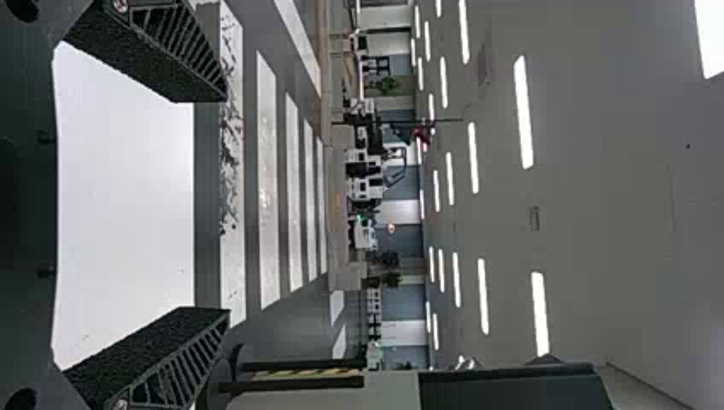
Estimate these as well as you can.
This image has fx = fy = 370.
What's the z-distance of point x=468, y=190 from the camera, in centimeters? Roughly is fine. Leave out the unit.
717
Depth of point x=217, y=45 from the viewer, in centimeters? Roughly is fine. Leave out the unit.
245
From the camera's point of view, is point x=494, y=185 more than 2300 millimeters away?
yep
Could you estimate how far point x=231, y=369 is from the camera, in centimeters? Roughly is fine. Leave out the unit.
244
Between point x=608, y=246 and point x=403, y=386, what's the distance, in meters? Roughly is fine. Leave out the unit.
1.81
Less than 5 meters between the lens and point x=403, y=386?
yep
